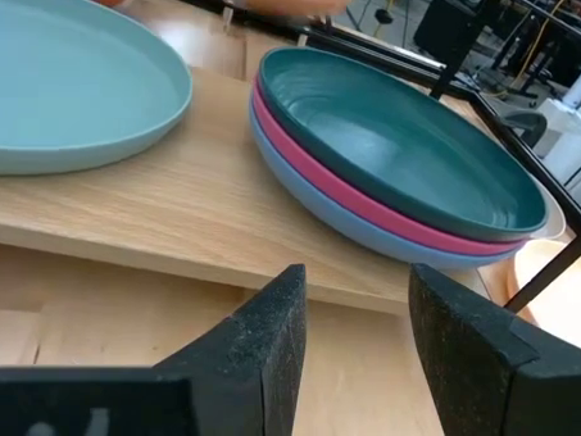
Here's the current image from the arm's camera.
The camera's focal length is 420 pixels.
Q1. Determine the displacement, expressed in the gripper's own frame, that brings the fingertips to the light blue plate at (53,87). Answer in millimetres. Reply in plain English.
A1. In the end effector's own frame, reaching the light blue plate at (53,87) takes a move of 165 millimetres left, 37 millimetres up and 147 millimetres forward.

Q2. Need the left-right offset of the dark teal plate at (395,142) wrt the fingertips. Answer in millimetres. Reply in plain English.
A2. With respect to the gripper tips, the lateral displacement of the dark teal plate at (395,142) is 43 millimetres right.

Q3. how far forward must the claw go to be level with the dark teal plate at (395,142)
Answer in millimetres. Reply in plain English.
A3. The fingertips would come level with the dark teal plate at (395,142) after a forward move of 214 millimetres.

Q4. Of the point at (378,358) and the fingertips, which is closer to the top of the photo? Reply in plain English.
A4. The fingertips are closer to the top edge than the point at (378,358).

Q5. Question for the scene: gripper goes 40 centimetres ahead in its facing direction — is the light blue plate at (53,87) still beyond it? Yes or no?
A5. No.

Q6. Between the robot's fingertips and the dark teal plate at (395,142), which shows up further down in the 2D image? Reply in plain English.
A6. In the 2D image, the robot's fingertips appear further down.

